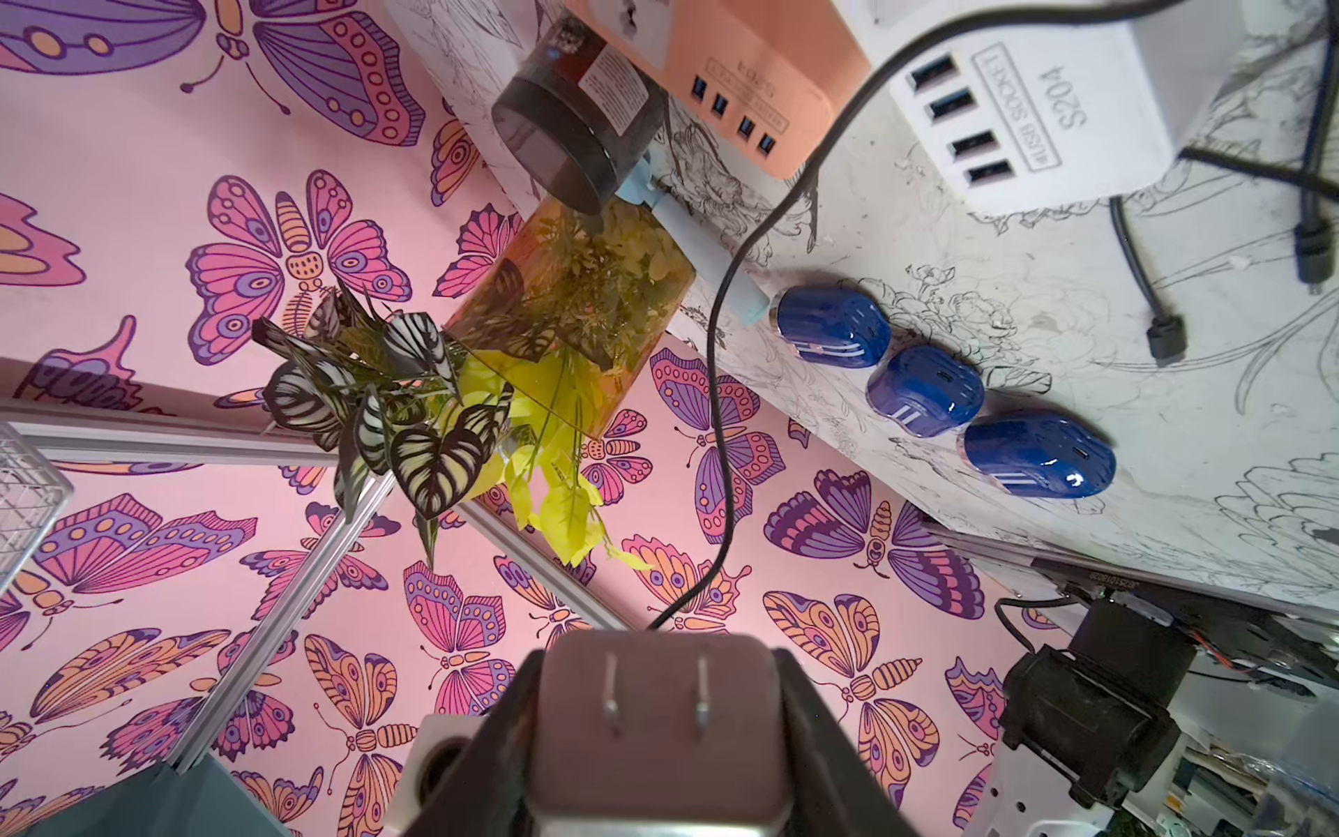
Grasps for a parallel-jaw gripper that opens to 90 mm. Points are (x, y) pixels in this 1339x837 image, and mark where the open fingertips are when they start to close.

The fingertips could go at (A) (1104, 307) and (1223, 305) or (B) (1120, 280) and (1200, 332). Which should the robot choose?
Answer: A

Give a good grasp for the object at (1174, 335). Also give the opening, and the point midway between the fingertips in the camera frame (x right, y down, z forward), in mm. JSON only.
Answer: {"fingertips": [[1105, 306], [1224, 306]], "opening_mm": 31, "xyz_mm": [176, -34, 164]}

